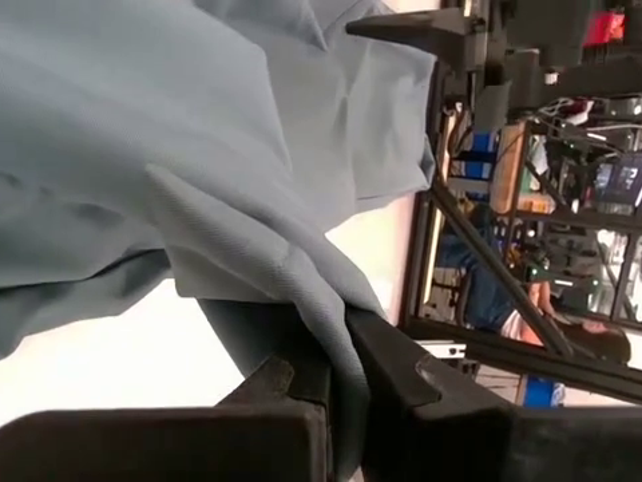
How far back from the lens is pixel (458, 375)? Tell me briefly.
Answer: Along the camera's viewing axis, pixel (458, 375) is 68 mm out.
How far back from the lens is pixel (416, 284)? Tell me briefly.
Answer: Along the camera's viewing axis, pixel (416, 284) is 702 mm out.
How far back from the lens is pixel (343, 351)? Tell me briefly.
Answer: Along the camera's viewing axis, pixel (343, 351) is 76 mm out.
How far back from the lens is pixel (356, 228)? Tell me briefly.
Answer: Along the camera's viewing axis, pixel (356, 228) is 491 mm out.
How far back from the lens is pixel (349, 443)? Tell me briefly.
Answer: Along the camera's viewing axis, pixel (349, 443) is 77 mm out.
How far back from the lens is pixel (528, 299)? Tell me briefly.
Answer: Along the camera's viewing axis, pixel (528, 299) is 619 mm out.
